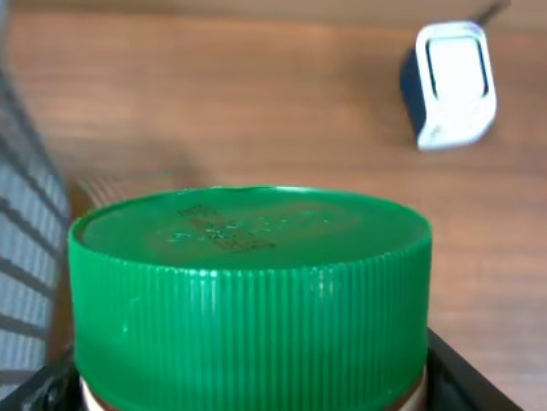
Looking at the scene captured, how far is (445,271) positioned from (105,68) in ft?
1.59

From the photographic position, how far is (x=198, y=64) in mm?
561

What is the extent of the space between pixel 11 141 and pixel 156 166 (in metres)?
0.22

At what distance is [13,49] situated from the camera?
54.3 cm

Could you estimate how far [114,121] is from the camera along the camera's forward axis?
0.52 metres

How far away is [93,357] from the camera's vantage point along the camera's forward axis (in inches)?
2.72

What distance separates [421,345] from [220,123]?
0.48m

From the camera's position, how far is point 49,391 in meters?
0.07

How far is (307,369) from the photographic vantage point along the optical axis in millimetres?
61

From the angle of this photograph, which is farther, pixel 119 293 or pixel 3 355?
pixel 3 355

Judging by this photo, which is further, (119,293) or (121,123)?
(121,123)

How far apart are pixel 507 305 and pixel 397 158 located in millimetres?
207

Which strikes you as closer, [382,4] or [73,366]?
[73,366]

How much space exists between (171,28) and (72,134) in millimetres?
200

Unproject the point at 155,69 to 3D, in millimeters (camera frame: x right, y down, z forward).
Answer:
(-154, -177, 553)

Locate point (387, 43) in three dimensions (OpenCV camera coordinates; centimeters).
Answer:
(15.9, -22.7, 60.4)

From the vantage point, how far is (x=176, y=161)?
509 mm

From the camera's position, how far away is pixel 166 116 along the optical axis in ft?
1.74

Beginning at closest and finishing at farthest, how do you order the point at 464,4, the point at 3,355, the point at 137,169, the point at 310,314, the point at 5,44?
the point at 310,314 < the point at 3,355 < the point at 137,169 < the point at 5,44 < the point at 464,4

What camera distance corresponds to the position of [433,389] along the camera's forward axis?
0.233 ft

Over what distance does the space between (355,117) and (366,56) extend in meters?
0.10

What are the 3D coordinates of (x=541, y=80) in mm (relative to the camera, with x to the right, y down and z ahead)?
(372, -175, 606)

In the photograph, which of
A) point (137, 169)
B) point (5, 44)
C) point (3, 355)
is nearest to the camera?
point (3, 355)
